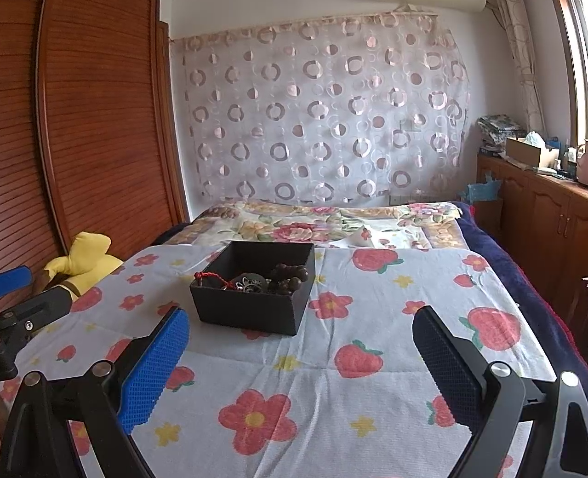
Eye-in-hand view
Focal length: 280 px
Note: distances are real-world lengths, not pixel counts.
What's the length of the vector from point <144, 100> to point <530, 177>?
Approx. 2119 millimeters
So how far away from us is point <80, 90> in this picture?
Approx. 722 millimeters
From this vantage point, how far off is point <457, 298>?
Approx. 326 millimeters
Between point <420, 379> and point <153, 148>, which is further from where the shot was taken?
Point <153, 148>
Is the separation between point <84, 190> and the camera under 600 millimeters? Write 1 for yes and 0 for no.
0
